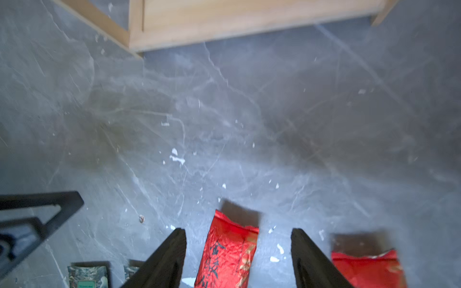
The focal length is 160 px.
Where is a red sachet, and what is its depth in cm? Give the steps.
Pixel: (229, 249)
Edges: (204, 248), (251, 261)
Size in pixels = sqrt((251 - 204)^2 + (261 - 248)^2) = 49 px
True size ≈ 5.3 cm
Distance from the camera = focal length * true size / size in pixels = 160 * 5.3 / 49 = 17.3 cm
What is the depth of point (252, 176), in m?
0.199
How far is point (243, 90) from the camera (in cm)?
20.7
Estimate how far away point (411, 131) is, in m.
0.167
